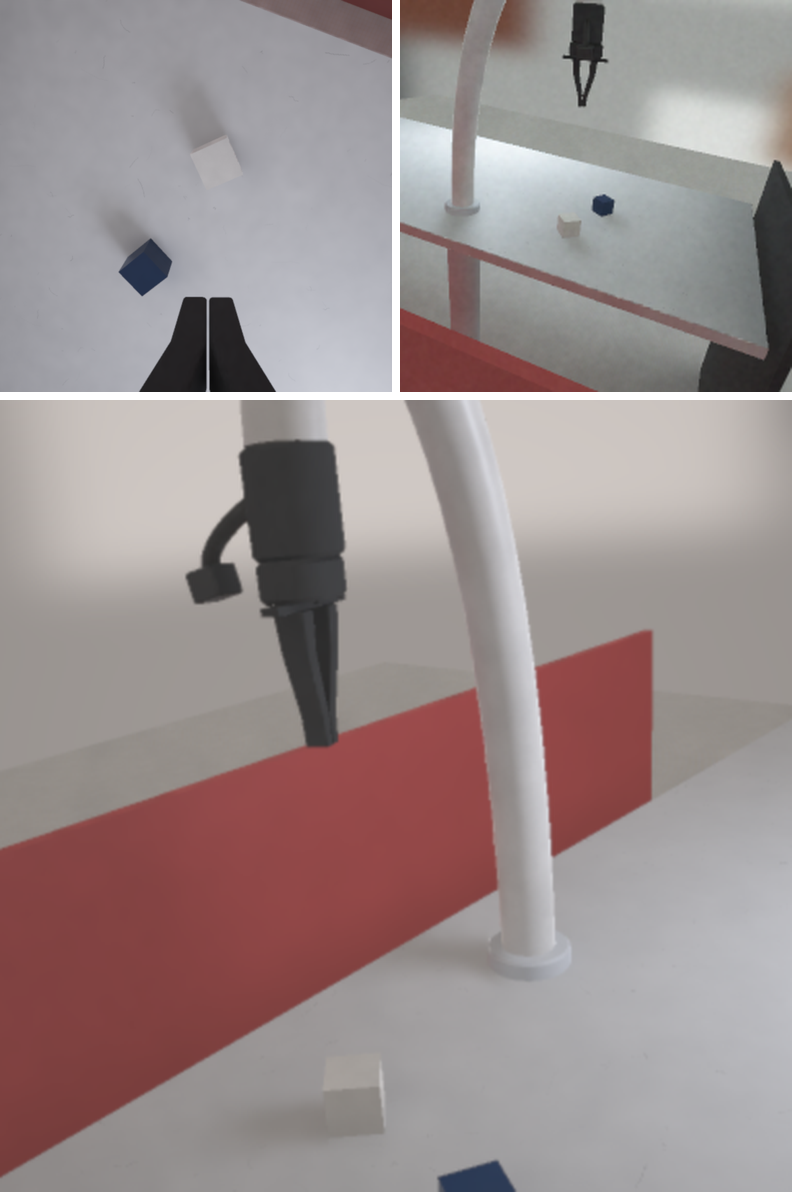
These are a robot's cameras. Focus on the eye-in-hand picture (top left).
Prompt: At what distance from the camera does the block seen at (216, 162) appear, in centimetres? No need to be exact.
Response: Close to 39 cm.

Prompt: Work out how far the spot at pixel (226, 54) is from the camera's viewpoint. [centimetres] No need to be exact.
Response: It's 40 cm away.

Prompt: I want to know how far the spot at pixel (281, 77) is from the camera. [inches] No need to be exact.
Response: The camera is 16 in from the spot at pixel (281, 77).

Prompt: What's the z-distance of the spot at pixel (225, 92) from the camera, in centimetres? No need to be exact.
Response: 41 cm, roughly.

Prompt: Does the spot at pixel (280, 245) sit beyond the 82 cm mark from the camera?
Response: No.

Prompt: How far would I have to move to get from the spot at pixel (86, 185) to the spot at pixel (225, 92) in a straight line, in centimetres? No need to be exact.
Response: About 22 cm apart.

